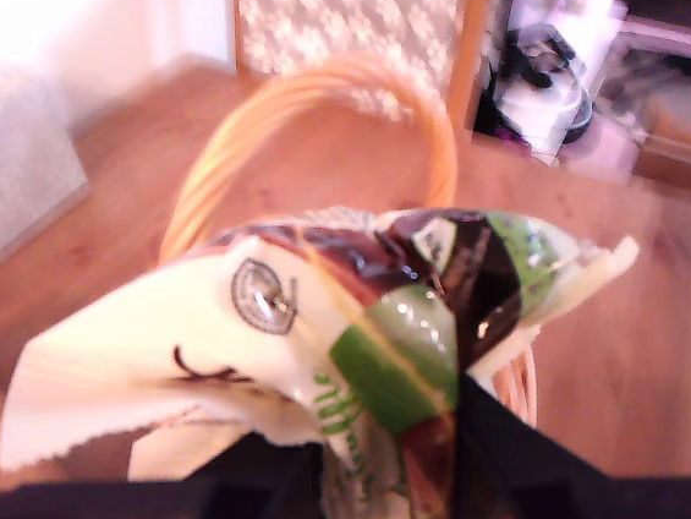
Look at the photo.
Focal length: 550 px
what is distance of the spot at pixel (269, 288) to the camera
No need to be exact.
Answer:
9 centimeters
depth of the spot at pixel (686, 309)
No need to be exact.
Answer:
43 centimeters
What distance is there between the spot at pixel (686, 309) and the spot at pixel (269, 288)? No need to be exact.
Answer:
45 centimeters
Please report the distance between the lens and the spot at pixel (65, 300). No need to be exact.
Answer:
50 centimeters
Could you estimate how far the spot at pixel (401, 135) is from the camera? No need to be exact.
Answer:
63 centimeters
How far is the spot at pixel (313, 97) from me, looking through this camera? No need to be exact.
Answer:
21 centimeters
